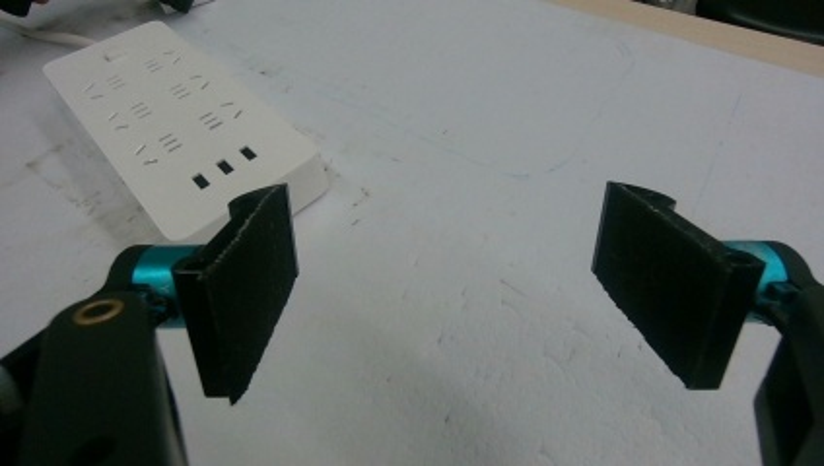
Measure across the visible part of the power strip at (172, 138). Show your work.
Physical size ~ 8.7 cm
Opposite edges: (121, 176), (243, 86)
Size in pixels = sqrt((243 - 121)**2 + (176 - 86)**2) = 152 px
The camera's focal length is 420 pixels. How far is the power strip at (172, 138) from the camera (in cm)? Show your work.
Distance from the camera = focal length * physical size / size in pixels = 420 * 8.7 / 152 = 24.0 cm
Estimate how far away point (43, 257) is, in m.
0.228
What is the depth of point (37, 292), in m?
0.214
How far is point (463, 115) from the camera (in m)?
0.278
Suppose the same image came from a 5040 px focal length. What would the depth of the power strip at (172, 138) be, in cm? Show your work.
Distance from the camera = focal length * physical size / size in pixels = 5040 * 8.7 / 152 = 288.5 cm
